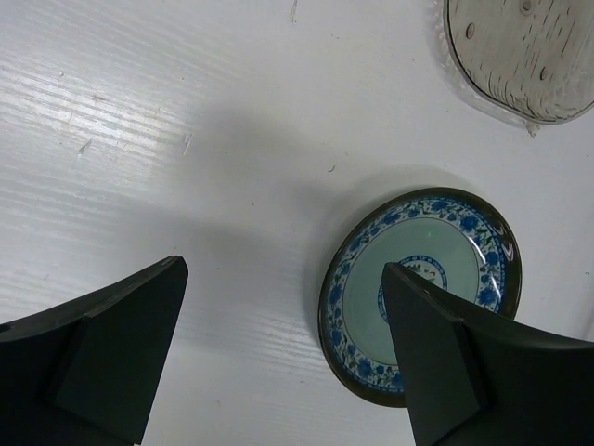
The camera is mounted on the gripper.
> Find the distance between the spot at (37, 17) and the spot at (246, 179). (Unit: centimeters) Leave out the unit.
12.1
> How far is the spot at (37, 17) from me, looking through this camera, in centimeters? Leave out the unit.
16.7
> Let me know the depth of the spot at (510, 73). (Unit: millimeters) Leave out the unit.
238
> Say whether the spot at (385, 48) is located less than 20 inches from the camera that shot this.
Yep.
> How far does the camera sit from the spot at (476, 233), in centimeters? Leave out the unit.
24.7
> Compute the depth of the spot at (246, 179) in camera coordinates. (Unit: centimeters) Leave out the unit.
20.6
